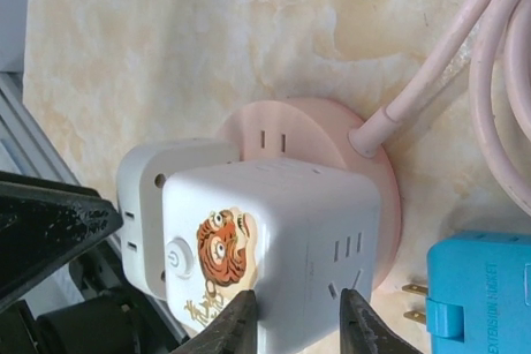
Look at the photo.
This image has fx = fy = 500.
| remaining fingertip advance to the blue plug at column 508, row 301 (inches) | 0.4 |
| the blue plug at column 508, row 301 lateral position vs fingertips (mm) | right by 71 |
